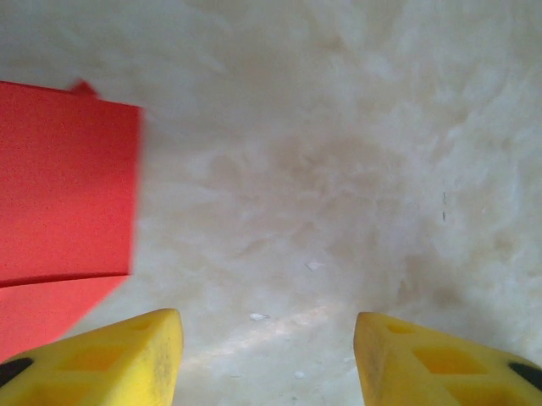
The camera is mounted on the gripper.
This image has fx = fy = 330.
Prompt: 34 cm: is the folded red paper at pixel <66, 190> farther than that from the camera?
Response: No

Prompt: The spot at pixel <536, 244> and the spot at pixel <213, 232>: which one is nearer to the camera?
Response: The spot at pixel <213, 232> is closest.

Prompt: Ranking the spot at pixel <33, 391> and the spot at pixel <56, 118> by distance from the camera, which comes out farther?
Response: Farther: the spot at pixel <56, 118>

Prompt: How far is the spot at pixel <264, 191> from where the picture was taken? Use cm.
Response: 22.1 cm or so.

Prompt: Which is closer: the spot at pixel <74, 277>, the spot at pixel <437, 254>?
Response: The spot at pixel <74, 277> is in front.

